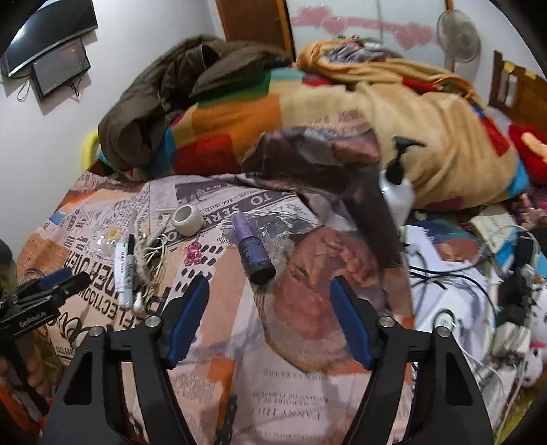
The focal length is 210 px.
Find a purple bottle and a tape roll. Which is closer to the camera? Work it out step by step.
Purple bottle: at (254, 250), depth ≈ 19.8 cm
Tape roll: at (187, 219), depth ≈ 24.1 cm
Comparison: 19.8 < 24.1
Closer to the camera: purple bottle
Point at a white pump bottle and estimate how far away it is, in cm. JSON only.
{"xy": [398, 191], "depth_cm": 21.4}
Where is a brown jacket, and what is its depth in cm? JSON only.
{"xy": [177, 75], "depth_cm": 36.6}
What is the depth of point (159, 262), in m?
0.239
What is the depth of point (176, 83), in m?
0.378
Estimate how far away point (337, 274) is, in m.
0.243
